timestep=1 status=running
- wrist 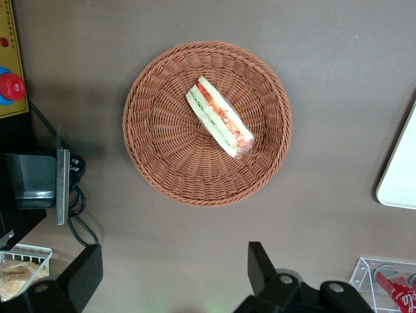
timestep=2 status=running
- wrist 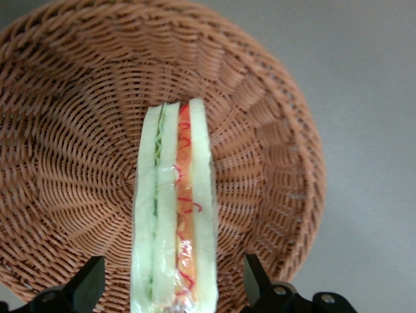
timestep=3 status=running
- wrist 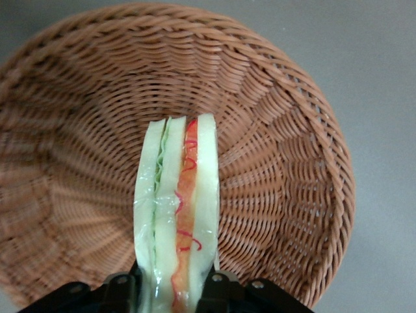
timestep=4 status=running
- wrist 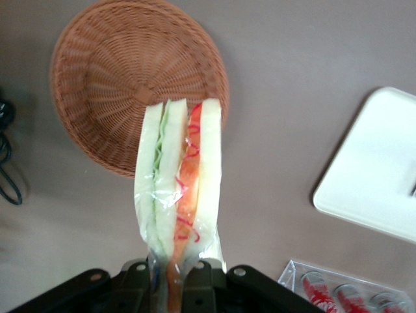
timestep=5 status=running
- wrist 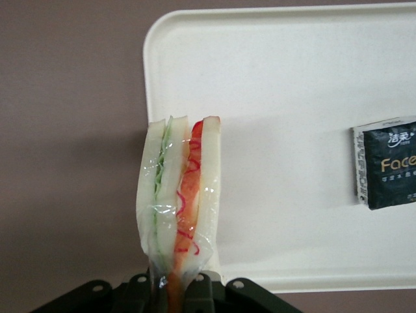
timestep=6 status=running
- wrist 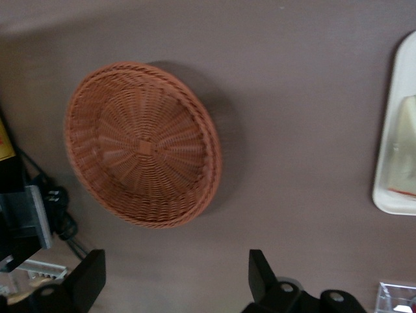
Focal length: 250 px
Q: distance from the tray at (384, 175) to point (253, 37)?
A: I'd say 28.9cm.
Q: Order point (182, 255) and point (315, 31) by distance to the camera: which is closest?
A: Looks like point (315, 31).
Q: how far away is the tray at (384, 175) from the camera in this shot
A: It's roughly 38.5cm from the lens.
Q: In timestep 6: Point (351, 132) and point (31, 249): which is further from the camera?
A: The farther one is point (31, 249).
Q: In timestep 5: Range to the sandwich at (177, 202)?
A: That's 11.7cm.
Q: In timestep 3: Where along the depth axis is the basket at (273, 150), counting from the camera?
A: About 21.8cm.
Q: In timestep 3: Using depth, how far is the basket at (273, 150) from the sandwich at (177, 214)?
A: approx 12.0cm
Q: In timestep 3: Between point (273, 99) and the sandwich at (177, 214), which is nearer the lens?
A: I'd say the sandwich at (177, 214).
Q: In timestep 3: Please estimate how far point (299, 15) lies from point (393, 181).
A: Around 17.6cm.
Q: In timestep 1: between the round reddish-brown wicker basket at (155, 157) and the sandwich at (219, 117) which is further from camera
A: It would be the round reddish-brown wicker basket.
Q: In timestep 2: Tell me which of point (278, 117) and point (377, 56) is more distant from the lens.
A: Point (377, 56), it's more distant.
